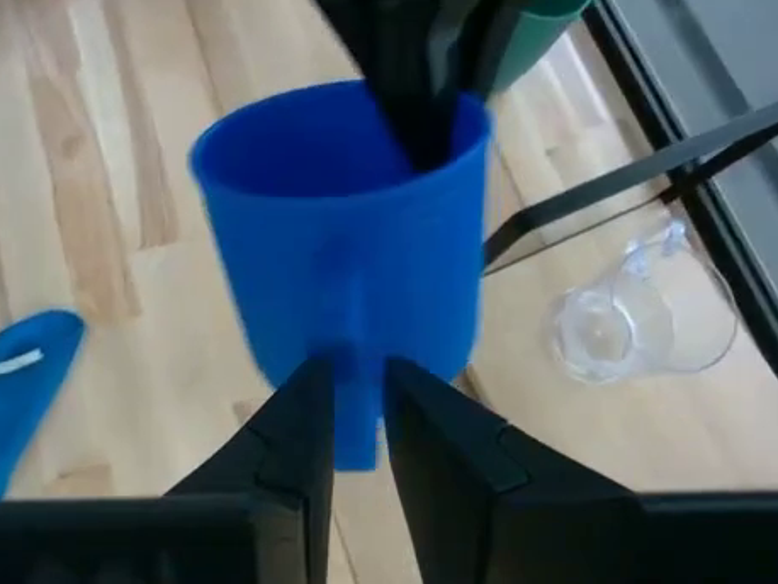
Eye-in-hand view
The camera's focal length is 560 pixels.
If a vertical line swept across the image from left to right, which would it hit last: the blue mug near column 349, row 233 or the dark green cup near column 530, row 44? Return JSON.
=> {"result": "the dark green cup"}
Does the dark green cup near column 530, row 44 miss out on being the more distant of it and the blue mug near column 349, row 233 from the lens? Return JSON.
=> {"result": "no"}
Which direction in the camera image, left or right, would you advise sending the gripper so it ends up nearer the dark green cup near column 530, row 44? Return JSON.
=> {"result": "right"}
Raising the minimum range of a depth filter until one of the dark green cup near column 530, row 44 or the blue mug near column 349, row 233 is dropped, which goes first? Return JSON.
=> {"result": "the blue mug"}
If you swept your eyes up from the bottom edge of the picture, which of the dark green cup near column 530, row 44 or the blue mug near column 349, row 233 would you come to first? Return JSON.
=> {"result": "the blue mug"}
